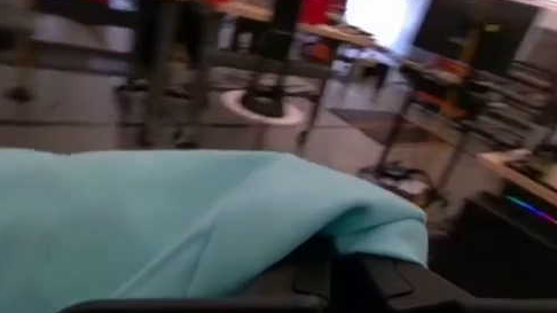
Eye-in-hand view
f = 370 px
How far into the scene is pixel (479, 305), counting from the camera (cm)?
around 3.5 cm
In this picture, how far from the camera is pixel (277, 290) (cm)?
around 6.0 cm
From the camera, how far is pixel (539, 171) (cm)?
around 192.8 cm
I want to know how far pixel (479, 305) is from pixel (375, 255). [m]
around 0.039 m
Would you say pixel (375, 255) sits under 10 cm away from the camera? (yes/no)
yes
